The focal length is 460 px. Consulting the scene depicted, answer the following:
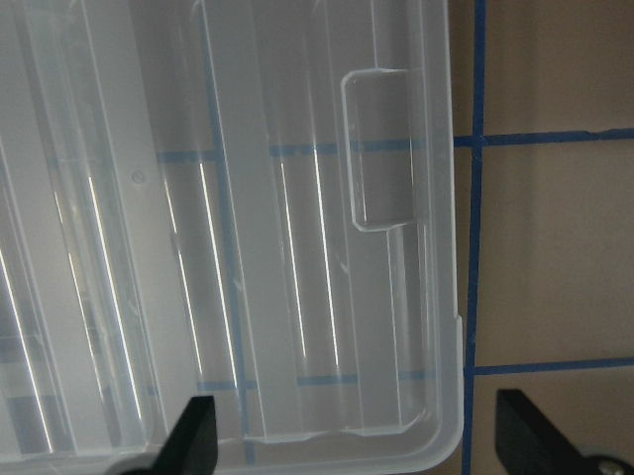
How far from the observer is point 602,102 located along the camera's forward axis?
0.425 m

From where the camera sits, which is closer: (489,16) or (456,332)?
(456,332)

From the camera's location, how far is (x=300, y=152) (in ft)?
1.314

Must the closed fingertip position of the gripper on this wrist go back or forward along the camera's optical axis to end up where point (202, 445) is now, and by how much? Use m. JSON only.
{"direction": "back", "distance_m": 0.031}

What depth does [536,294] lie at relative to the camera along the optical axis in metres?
0.468

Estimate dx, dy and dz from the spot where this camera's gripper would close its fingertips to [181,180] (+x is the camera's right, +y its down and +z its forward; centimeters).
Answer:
(-12.9, -10.6, 23.3)

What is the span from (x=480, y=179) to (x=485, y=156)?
2.2 cm

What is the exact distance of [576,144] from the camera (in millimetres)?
433

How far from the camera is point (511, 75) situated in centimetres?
41.8

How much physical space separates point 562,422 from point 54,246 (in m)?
0.536

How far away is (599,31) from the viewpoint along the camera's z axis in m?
0.410

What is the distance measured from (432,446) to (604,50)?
1.230 feet

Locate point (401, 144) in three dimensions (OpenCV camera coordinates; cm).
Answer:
(6.6, -7.4, 36.9)

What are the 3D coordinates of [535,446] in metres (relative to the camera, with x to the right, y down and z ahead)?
(0.056, 0.054, 0.119)

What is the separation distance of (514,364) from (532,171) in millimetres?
203

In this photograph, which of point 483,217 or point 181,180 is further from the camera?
point 483,217

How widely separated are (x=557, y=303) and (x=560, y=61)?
9.23 inches

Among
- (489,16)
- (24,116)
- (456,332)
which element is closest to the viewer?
(456,332)

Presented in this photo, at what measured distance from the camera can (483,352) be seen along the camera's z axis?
48.2cm

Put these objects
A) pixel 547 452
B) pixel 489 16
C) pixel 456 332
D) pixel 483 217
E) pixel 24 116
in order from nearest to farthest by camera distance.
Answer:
pixel 547 452
pixel 456 332
pixel 24 116
pixel 489 16
pixel 483 217

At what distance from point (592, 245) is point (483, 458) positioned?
0.261 m

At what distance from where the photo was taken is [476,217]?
448 mm

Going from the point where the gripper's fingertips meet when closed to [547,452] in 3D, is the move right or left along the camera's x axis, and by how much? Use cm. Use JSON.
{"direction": "right", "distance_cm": 4.4}

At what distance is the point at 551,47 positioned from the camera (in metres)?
0.413

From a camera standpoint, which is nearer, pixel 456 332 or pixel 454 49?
pixel 456 332

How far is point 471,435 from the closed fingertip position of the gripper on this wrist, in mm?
412

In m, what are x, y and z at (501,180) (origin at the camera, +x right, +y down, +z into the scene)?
(0.174, -0.054, 0.440)
